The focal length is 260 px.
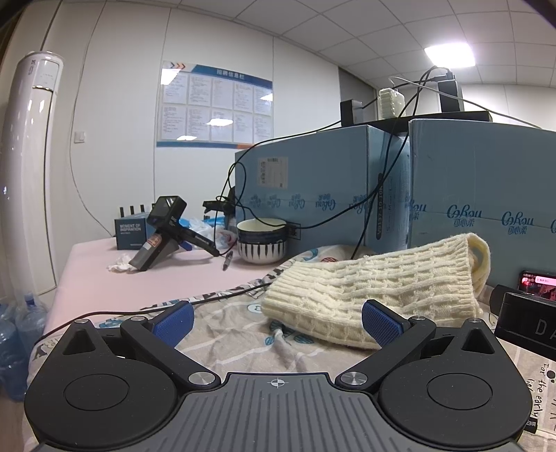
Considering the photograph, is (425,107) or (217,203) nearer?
(217,203)

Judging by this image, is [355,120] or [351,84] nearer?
[355,120]

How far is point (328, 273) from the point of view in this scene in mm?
328

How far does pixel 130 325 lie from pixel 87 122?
6.636 feet

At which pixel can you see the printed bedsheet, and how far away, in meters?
(236, 340), 0.246 meters

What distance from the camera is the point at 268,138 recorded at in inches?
94.69

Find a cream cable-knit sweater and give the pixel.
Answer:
[375,288]

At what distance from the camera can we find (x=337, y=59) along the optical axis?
2.712 metres

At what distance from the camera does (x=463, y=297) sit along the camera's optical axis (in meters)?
0.184

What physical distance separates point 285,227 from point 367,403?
1.656 feet

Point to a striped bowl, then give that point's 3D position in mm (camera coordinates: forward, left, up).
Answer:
(262, 252), at (529, 36, -30)

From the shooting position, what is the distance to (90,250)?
0.624 meters

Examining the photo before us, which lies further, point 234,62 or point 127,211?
point 234,62

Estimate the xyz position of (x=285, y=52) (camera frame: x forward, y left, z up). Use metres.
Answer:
(2.352, -0.065, 2.071)

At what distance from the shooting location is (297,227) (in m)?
0.554

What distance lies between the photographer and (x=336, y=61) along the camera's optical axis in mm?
2764

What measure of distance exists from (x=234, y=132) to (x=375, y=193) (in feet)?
6.737

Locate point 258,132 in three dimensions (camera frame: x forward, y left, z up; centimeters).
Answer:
(232.1, 19.9, 100.8)

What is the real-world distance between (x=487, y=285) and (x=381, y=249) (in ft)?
0.684

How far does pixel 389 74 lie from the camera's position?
2.942 metres
